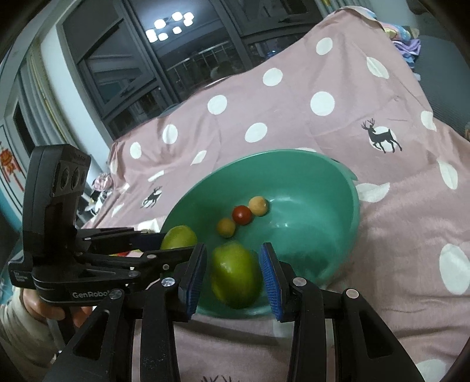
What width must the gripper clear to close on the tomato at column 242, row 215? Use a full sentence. The breadth of the tomato at column 242, row 215 is about 2.9 cm.
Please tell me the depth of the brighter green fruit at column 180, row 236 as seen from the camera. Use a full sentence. The brighter green fruit at column 180, row 236 sits 15.6 cm from the camera.
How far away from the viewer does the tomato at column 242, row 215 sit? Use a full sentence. As far as I can tell, the tomato at column 242, row 215 is 25.3 cm from the camera.
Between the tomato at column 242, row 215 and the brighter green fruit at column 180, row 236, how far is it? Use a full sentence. The real-world distance between the brighter green fruit at column 180, row 236 and the tomato at column 242, row 215 is approximately 11.5 cm.
